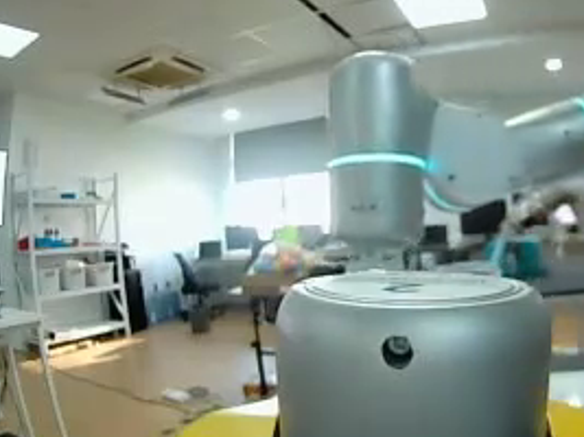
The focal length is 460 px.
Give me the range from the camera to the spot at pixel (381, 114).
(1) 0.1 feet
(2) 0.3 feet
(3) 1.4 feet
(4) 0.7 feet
(3)
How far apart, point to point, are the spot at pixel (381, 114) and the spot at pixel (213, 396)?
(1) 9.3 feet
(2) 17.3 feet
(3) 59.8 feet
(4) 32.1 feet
(1)
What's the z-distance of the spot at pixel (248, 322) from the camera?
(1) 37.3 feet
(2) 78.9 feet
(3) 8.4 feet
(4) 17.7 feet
(4)
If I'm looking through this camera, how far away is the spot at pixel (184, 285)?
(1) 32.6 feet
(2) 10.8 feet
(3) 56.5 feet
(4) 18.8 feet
(4)
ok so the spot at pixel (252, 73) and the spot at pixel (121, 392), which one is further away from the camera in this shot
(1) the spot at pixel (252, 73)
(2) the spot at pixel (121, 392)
(1)
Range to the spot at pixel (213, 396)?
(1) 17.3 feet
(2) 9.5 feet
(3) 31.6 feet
(2)
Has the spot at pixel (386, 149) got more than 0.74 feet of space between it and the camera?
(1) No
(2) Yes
(2)
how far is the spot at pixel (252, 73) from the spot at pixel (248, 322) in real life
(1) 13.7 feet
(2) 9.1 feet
(2)
